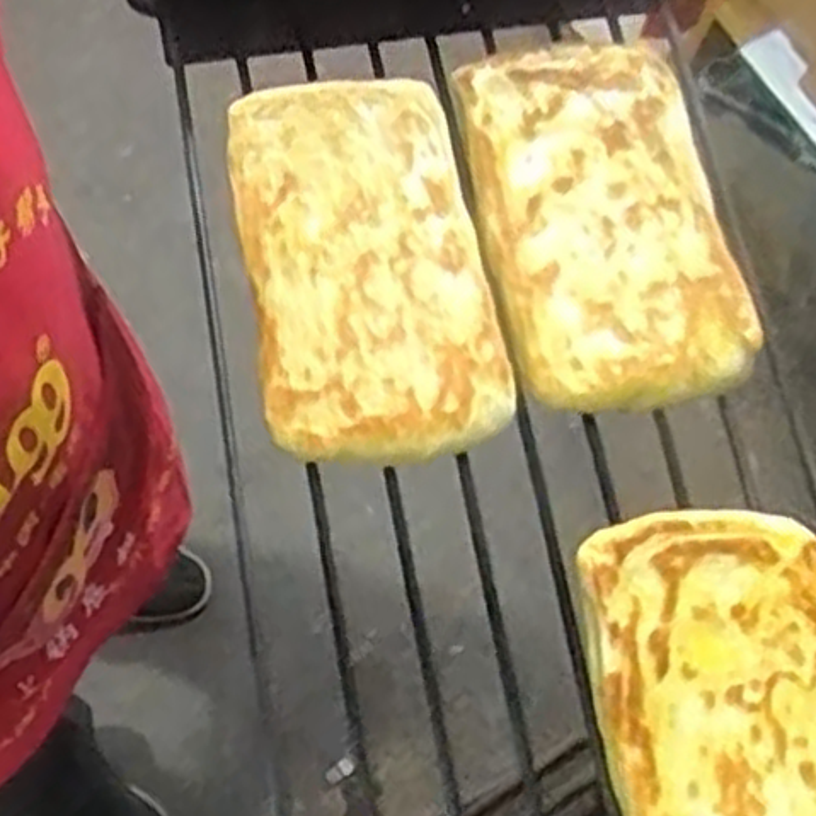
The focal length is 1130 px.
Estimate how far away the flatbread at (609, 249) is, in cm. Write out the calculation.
Edge pixels: (554, 45), (661, 407)
Physical span ≈ 15.8 cm
Span in pixels = sqrt((661 - 554)^2 + (407 - 45)^2) = 377 px
Distance = focal length * physical span / span in pixels = 1130 * 15.8 / 377 = 47.4 cm
